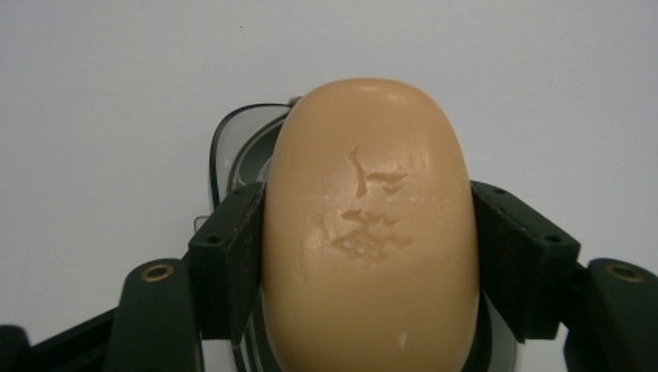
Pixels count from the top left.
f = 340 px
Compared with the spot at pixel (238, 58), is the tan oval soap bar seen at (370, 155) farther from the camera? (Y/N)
N
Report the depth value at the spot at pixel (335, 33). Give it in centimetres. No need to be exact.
Depth: 23 cm.
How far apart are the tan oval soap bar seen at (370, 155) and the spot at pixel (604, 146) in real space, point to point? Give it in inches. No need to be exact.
7 in
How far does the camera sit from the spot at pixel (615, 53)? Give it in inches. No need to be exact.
Around 9 in.
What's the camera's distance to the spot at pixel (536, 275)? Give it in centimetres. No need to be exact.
I'd estimate 7 cm.
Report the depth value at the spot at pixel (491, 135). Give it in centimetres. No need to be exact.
Around 19 cm.
